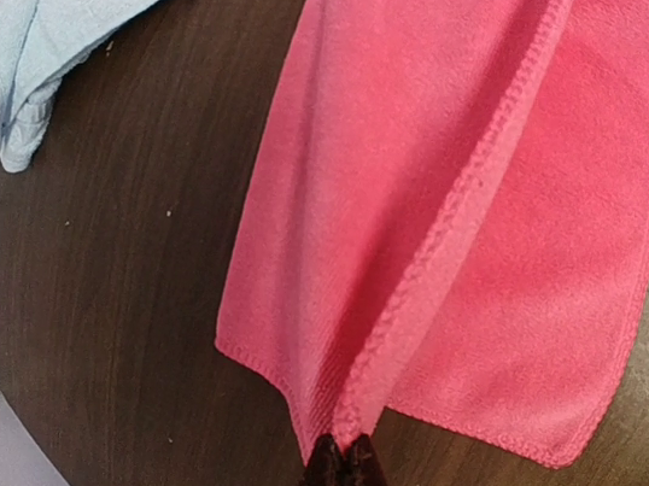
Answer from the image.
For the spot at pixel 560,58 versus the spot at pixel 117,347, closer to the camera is the spot at pixel 560,58.
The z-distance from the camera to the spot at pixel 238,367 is 18.4 cm.
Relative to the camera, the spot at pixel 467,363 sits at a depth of 14.0 cm.
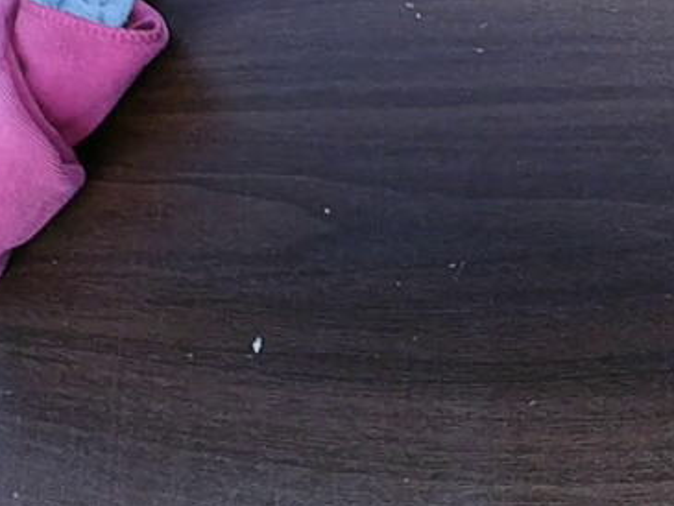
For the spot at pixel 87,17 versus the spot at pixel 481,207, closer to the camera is the spot at pixel 481,207.
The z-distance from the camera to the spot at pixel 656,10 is 20.6 cm.
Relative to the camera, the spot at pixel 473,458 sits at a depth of 18.3 cm.
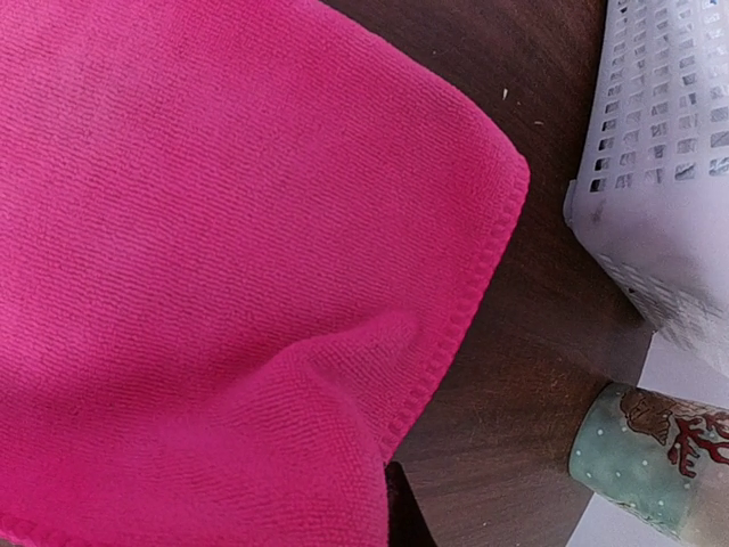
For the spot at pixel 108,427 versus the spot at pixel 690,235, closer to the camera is the spot at pixel 108,427.
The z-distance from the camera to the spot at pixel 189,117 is 7.5 cm.
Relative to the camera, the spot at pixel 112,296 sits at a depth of 7.0 cm.
